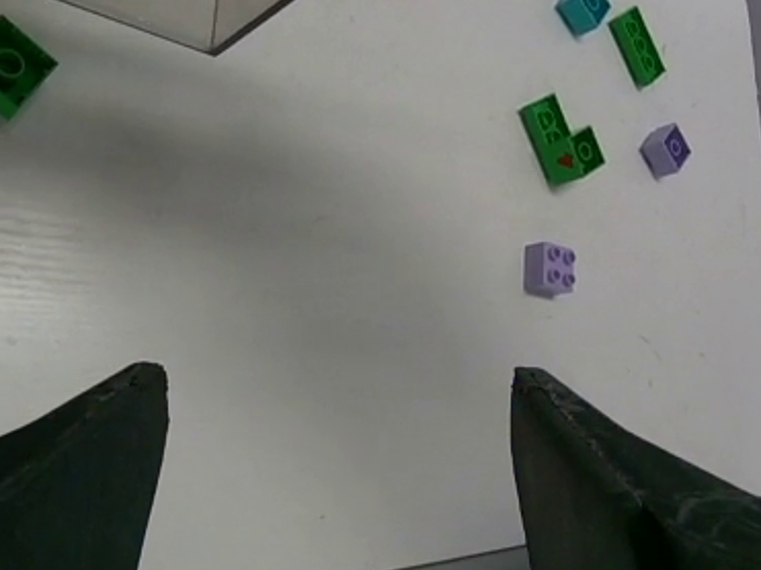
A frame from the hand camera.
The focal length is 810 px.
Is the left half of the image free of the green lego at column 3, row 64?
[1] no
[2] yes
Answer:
[1]
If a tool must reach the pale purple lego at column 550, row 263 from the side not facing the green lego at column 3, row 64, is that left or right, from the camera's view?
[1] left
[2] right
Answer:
[2]
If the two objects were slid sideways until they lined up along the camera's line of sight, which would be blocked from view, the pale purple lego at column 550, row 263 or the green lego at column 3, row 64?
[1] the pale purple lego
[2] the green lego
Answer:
[1]
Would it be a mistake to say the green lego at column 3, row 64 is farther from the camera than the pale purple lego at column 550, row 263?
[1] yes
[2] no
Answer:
[1]
